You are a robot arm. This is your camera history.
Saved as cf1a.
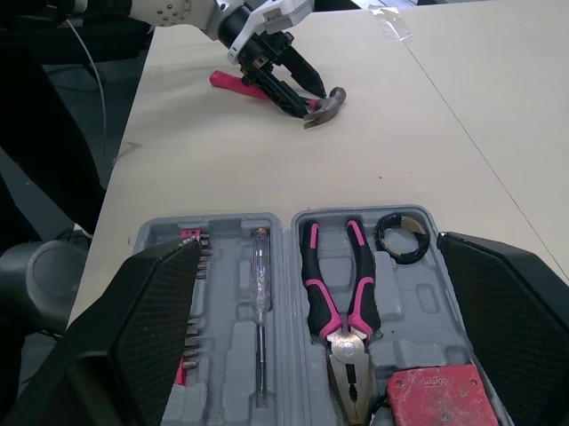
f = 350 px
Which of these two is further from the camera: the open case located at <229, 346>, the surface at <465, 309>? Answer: The open case located at <229, 346>.
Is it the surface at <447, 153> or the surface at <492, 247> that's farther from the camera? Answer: The surface at <447, 153>.
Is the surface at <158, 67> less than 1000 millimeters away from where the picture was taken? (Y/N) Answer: Y.
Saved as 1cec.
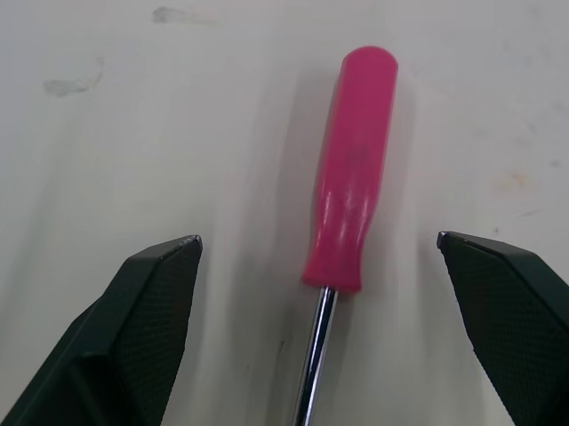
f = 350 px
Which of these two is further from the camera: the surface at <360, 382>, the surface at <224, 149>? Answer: The surface at <224, 149>.
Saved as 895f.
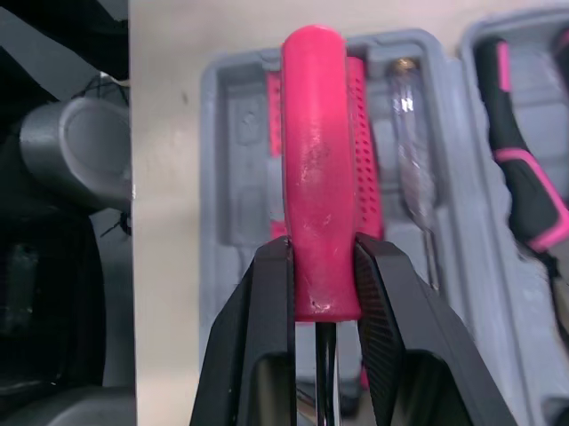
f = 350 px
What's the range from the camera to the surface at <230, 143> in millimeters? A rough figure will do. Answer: 182 millimeters.
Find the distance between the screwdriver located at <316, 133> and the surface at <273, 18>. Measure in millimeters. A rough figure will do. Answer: 147 millimeters.
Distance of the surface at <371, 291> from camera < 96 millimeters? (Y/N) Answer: Y.
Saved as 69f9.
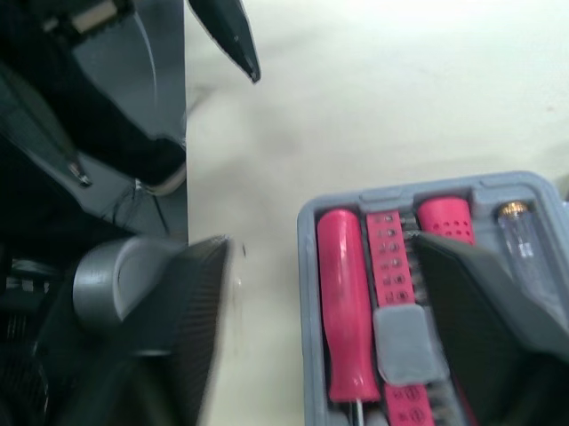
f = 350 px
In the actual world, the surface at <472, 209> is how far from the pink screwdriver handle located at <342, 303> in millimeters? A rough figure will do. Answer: 77 millimeters.
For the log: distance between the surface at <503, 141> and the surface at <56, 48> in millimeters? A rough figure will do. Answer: 232 millimeters.
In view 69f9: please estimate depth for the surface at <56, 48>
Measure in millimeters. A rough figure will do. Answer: 163 millimeters.
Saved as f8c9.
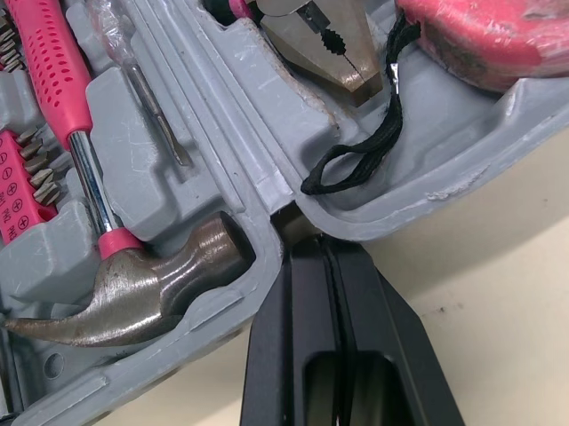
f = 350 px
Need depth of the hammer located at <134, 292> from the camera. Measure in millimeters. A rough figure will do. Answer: 96 millimeters.
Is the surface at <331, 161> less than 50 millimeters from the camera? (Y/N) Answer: N.
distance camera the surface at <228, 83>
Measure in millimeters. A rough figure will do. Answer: 106 millimeters.
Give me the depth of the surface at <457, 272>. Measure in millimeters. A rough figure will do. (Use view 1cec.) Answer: 92 millimeters.
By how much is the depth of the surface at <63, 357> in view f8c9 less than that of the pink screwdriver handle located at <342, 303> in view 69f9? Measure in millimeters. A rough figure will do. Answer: 44 millimeters.
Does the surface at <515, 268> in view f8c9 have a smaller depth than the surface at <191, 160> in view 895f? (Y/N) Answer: Y.
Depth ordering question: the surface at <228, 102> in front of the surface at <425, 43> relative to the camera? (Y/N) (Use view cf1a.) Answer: Y.
